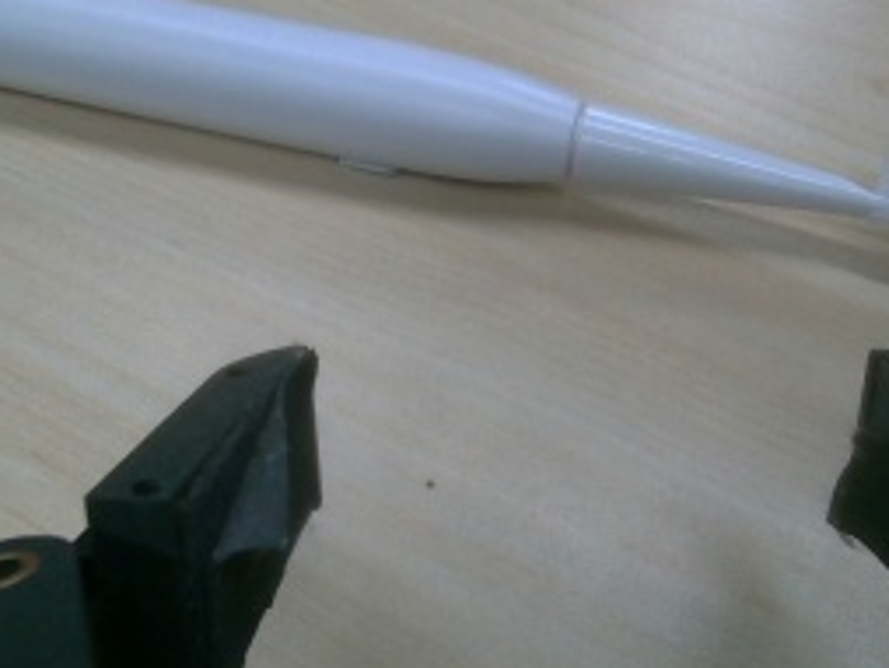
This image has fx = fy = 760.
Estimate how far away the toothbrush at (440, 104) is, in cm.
14.8
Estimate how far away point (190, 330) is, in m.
0.143
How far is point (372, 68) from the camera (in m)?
0.148
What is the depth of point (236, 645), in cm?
7.2
